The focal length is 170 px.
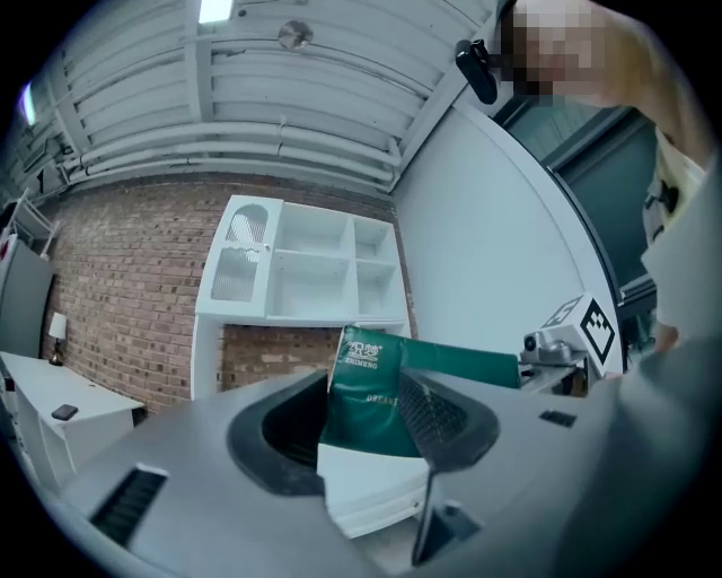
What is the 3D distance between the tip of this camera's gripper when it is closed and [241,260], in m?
0.833

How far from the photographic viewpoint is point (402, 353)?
0.106 m

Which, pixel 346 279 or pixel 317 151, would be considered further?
pixel 317 151

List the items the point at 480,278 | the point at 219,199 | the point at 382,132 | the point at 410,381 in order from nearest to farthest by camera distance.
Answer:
1. the point at 410,381
2. the point at 480,278
3. the point at 219,199
4. the point at 382,132

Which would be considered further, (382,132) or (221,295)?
(382,132)

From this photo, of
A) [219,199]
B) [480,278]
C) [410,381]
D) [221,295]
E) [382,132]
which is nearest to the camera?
[410,381]

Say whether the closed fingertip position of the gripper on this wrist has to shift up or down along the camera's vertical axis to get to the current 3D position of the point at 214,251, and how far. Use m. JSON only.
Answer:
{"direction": "up", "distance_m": 0.235}

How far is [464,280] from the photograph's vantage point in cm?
97.1

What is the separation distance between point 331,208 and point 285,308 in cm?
95.6

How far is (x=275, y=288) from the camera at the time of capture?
937 mm

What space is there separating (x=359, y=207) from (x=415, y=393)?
5.500 feet

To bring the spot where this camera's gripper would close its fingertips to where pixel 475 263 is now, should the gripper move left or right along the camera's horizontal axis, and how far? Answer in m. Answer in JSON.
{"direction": "right", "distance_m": 0.660}

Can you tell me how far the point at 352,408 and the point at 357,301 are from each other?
0.744 metres

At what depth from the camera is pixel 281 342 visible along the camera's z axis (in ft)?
2.981

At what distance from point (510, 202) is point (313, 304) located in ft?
4.130

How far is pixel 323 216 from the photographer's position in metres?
0.995

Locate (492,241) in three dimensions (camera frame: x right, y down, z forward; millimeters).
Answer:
(722, -274, 799)

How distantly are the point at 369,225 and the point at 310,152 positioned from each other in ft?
2.660

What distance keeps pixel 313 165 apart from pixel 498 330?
5.939 ft

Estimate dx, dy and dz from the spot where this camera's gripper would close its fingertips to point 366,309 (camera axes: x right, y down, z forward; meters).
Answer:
(0.012, 0.079, 1.007)

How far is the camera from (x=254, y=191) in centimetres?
115.5

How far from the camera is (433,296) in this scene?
119.7 cm

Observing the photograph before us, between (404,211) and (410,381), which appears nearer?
(410,381)

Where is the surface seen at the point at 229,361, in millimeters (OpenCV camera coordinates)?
(-741, 400, 761)

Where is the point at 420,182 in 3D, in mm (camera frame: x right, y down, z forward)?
(513, -970, 1341)

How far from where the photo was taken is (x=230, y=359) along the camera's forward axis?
0.767 metres

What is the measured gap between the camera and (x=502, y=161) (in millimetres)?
671
